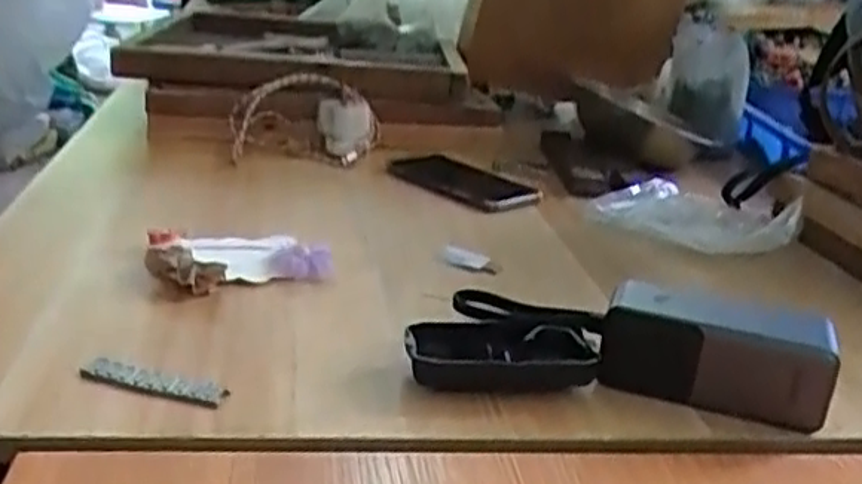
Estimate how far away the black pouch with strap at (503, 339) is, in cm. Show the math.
Edges: (404, 332), (598, 332)
Physical span across the view ≈ 11.8 cm
Span in pixels = 598 - 404 = 194 px
Focal length ≈ 900 px
Depth = focal length * physical span / span in pixels = 900 * 11.8 / 194 = 54.7 cm
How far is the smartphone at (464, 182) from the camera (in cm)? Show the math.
Edges: (396, 159), (526, 205)
Physical span across the view ≈ 13.9 cm
Span in pixels = sqrt((526 - 396)^2 + (205 - 159)^2) = 138 px
Depth = focal length * physical span / span in pixels = 900 * 13.9 / 138 = 90.7 cm
